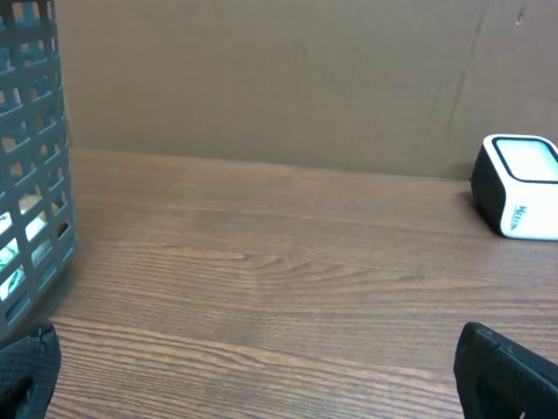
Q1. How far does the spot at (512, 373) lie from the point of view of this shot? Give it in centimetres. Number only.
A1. 7.5

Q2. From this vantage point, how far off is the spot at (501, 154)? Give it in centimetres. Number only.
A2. 48.1

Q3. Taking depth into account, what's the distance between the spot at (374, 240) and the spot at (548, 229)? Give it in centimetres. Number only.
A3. 19.9

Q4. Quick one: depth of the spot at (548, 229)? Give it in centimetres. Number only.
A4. 45.3

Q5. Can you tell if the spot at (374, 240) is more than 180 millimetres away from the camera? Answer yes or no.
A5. yes

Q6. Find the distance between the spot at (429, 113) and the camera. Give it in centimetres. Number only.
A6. 57.1

